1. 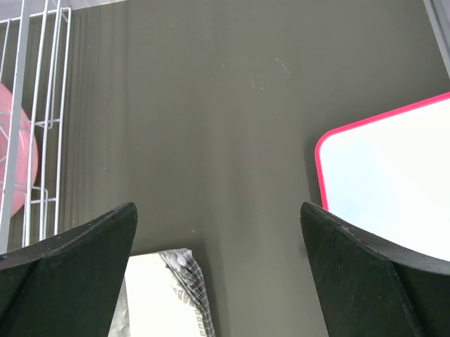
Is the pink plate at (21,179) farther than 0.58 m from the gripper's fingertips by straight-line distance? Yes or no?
no
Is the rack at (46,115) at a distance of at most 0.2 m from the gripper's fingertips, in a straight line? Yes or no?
no
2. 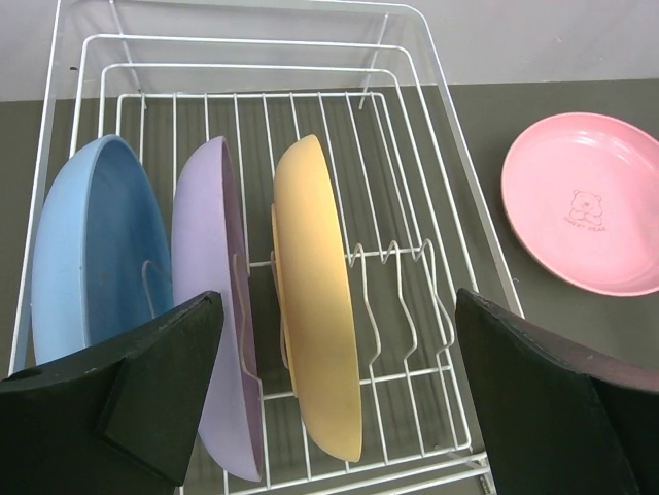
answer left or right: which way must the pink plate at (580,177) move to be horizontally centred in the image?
left
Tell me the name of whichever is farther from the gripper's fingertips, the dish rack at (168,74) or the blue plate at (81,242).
the dish rack
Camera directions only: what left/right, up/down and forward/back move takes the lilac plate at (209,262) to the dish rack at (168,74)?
left by 0.117 m, up by 0.179 m, forward by 0.240 m
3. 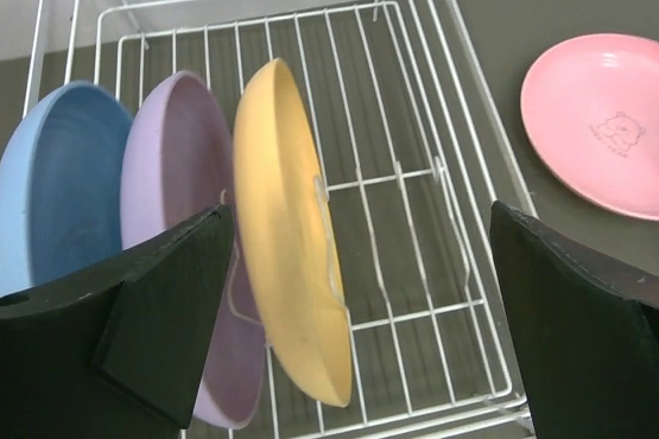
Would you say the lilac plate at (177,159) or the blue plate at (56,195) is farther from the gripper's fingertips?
the blue plate
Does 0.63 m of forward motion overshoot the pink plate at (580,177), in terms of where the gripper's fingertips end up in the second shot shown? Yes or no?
yes
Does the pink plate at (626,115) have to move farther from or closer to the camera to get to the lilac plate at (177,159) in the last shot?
closer
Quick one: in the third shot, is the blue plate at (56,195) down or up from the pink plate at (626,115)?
down
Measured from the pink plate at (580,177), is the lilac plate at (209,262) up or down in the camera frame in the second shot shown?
down
